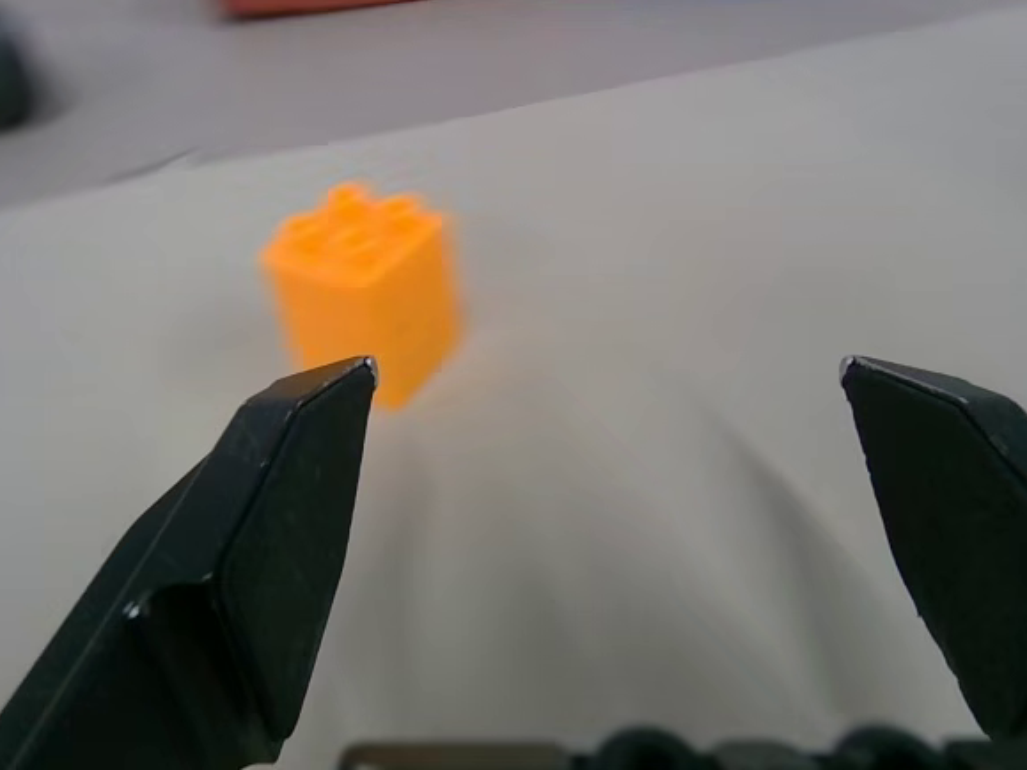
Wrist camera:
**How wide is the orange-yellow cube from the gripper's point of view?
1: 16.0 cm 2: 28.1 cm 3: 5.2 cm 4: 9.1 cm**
3

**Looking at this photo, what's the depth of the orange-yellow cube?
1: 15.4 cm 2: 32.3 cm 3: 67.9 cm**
1

